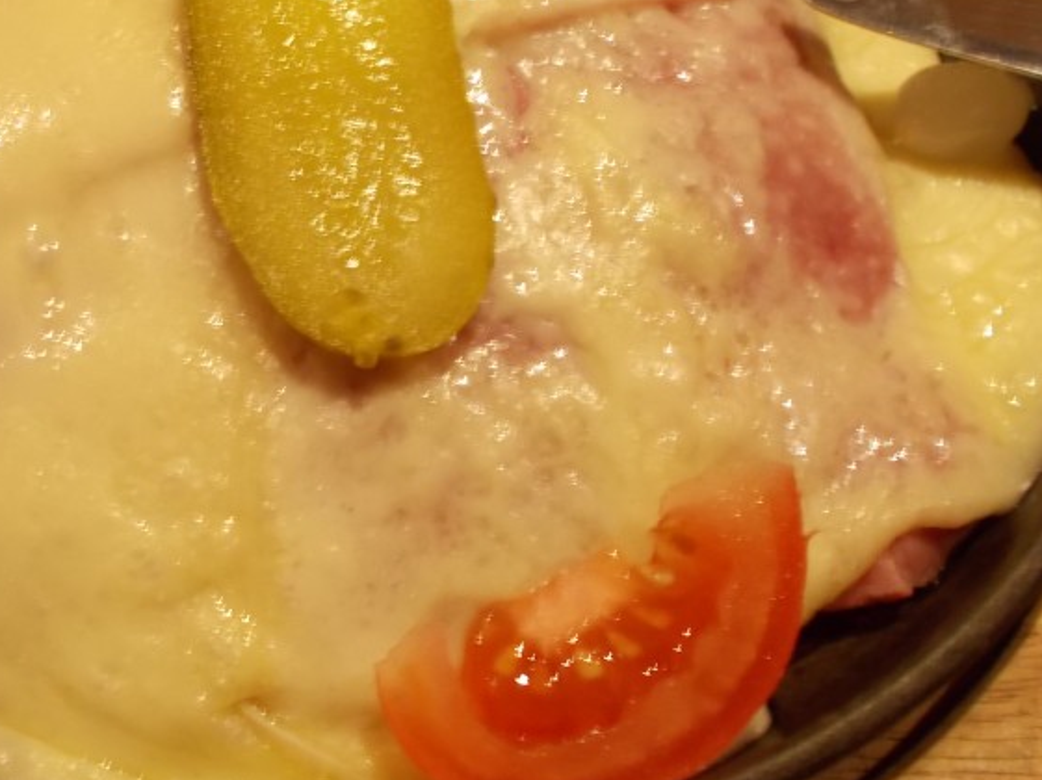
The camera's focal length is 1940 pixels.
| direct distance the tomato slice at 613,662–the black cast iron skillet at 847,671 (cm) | 4.8 |
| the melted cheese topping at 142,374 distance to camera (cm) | 26.3 |
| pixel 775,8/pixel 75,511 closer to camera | pixel 75,511 |
